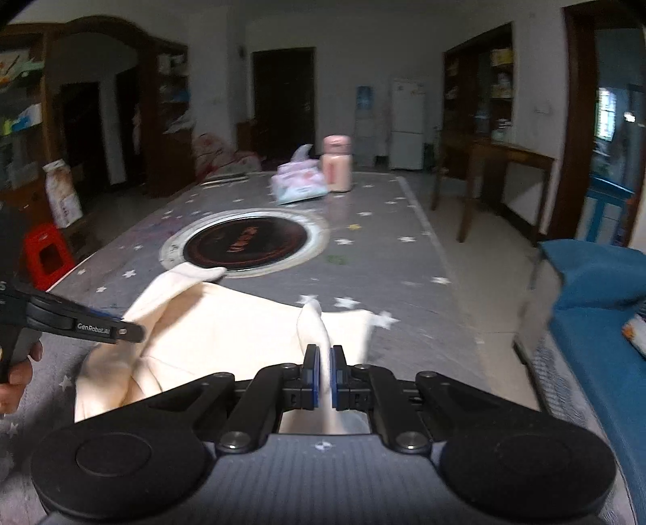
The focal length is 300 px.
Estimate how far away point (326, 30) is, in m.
3.457
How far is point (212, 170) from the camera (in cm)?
335.0
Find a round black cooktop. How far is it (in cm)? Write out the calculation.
Pixel: (247, 243)
Opposite edges: (183, 250), (307, 236)
Apparent size = √((307 − 183)² + (250 − 236)²) = 125 px
Actual size ≈ 22.8 cm
Depth = focal length × actual size / apparent size = 300 × 22.8 / 125 = 54.7 cm
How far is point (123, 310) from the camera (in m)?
0.344
